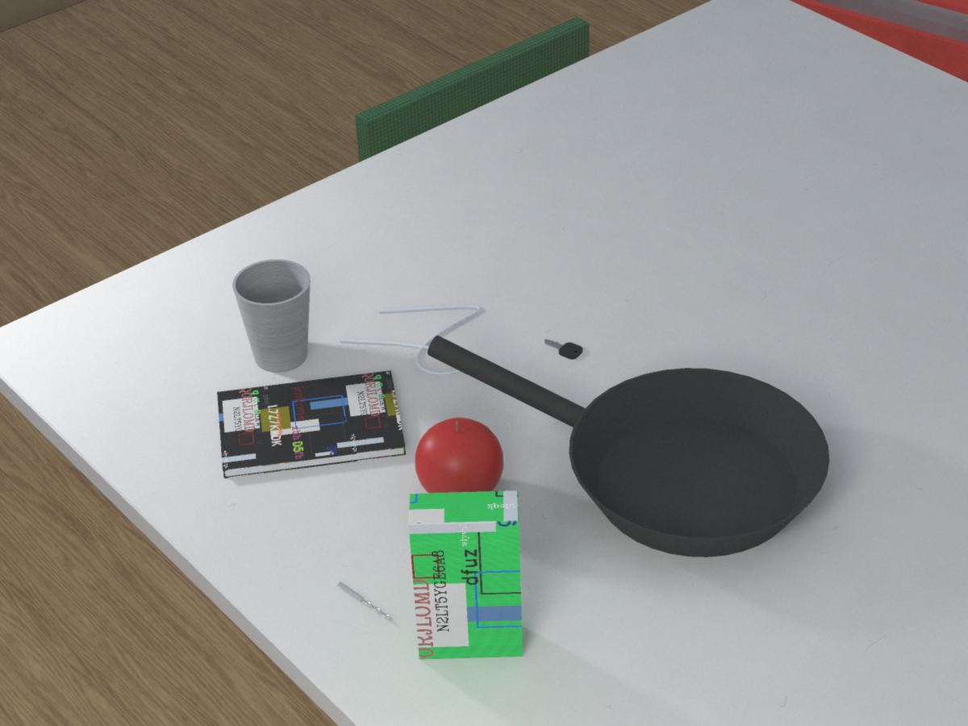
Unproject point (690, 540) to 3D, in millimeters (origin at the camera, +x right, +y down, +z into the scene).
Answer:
(182, 156, 1608)

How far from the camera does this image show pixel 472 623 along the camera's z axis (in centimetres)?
153.7

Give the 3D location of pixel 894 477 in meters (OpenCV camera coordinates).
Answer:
(0.386, 0.108, 1.724)

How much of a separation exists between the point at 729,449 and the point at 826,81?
28.33 inches

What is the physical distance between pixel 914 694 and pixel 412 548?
1.425ft

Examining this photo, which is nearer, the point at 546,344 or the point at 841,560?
the point at 841,560

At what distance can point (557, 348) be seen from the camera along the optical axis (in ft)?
6.201

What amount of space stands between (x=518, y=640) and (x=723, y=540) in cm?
20.6

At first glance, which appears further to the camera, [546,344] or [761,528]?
[546,344]

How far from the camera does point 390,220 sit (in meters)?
2.085

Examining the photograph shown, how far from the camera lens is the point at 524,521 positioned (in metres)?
1.693

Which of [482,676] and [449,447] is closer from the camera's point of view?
[482,676]

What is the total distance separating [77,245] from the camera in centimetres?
368.6

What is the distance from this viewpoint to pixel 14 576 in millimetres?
2959

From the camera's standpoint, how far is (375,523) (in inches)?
66.82

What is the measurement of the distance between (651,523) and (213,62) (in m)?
2.817

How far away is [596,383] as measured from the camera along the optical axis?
1.846 m
